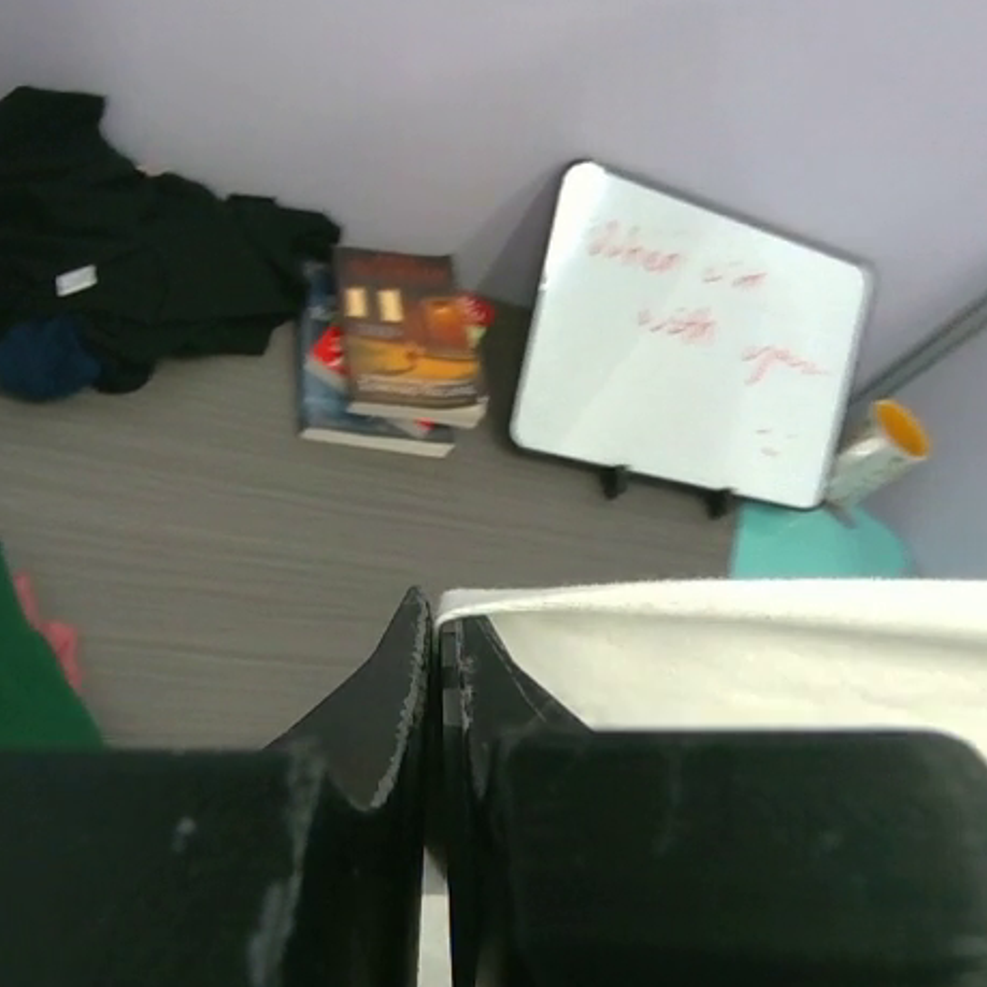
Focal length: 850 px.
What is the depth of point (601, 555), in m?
0.855
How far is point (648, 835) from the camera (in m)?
0.032
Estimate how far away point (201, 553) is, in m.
0.669
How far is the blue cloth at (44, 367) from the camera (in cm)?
64.3
